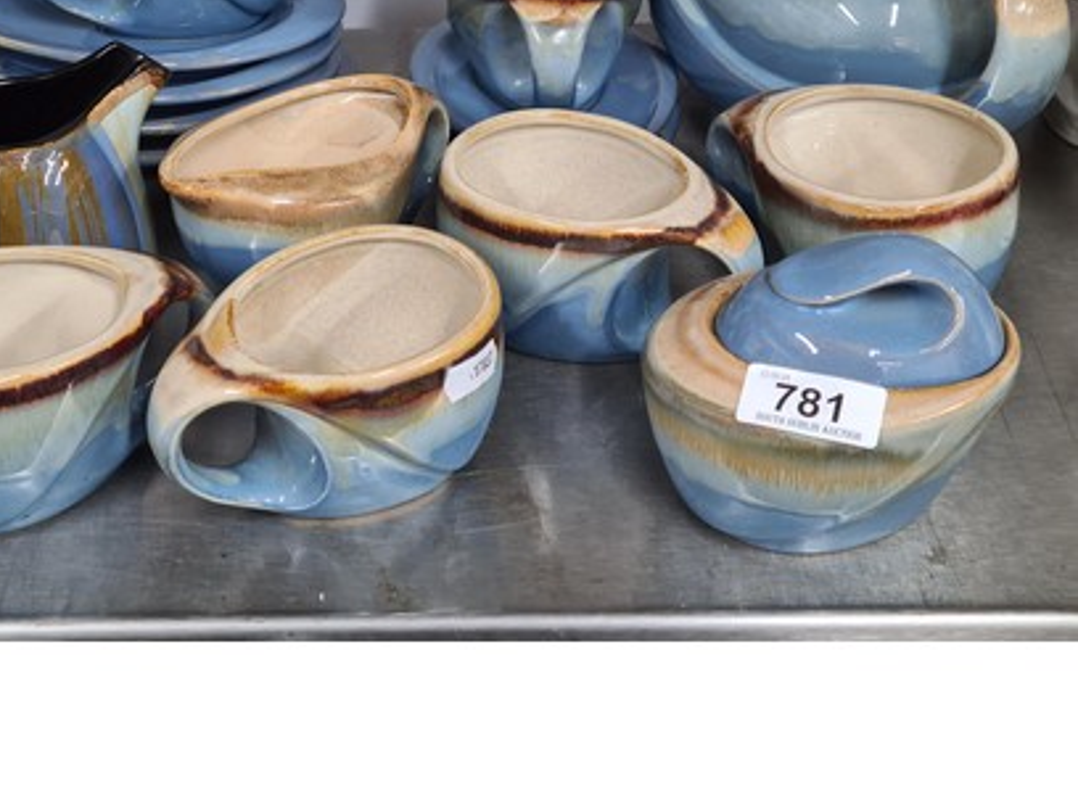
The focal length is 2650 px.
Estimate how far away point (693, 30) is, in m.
1.123
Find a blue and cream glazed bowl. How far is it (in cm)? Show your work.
Location: (828, 392)
Opposite edges: (661, 458), (1005, 318)
Size in pixels = sqrt((1005 - 661)^2 + (458 - 318)^2) = 371 px
Physical size: about 12.7 cm
Distance = focal length * physical size / size in pixels = 2650 * 12.7 / 371 = 90.7 cm
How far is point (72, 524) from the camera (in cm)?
95.7
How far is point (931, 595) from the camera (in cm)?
91.9
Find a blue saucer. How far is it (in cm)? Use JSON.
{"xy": [83, 35], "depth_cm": 110.5}
